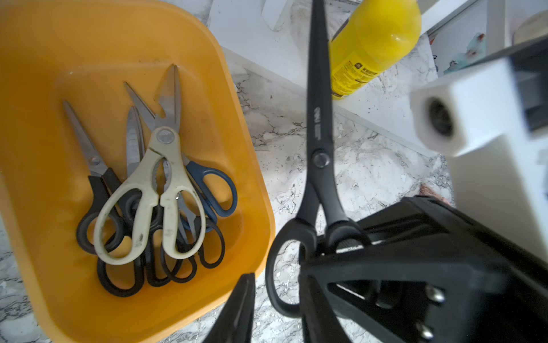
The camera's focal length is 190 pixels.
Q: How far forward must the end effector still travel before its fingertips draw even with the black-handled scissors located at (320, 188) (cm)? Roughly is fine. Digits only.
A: 3
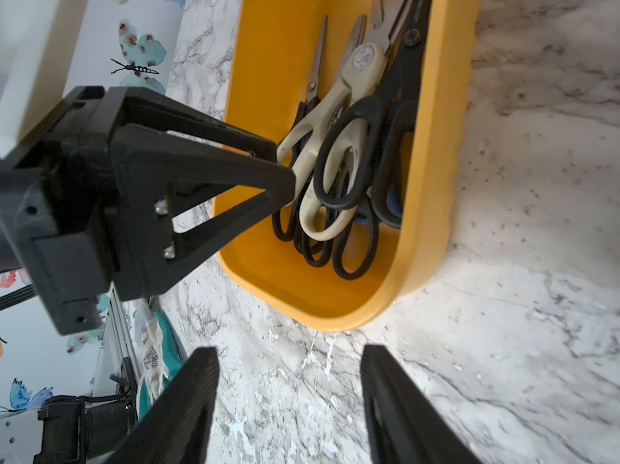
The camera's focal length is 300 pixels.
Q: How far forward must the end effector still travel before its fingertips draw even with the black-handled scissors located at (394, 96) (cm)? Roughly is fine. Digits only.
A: 9
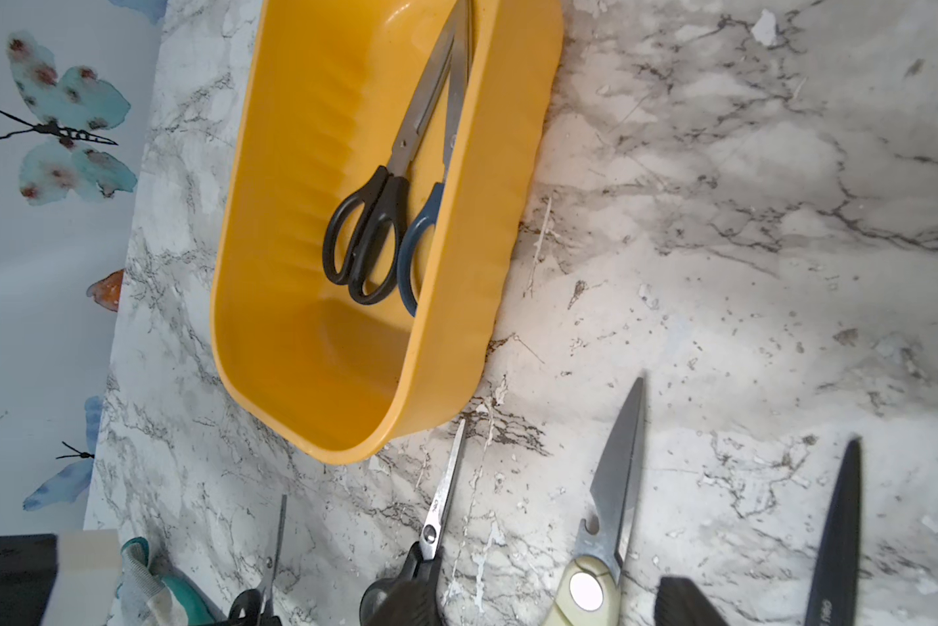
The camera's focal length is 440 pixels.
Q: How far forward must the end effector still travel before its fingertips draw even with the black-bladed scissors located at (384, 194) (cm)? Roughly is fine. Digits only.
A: 19
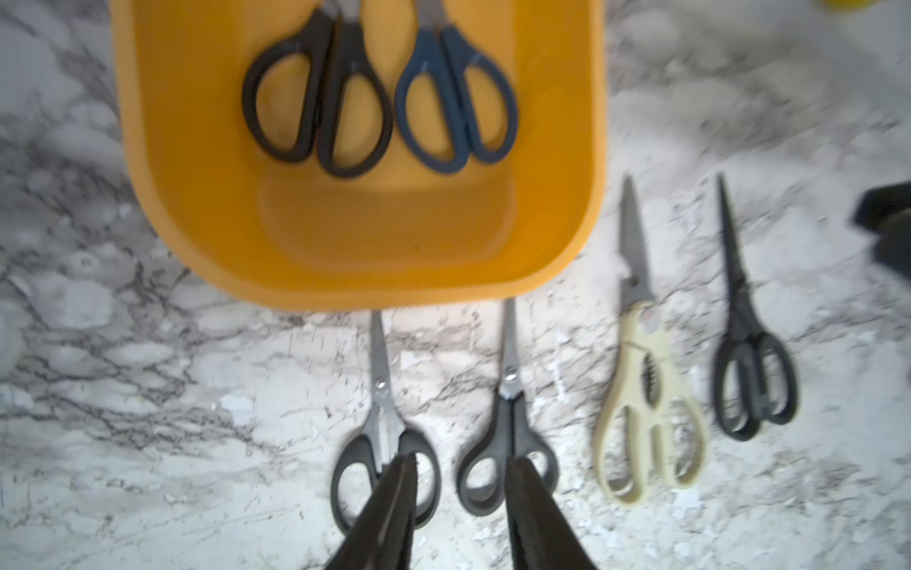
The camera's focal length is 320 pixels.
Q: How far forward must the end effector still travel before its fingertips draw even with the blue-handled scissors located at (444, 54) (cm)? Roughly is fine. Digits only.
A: 15
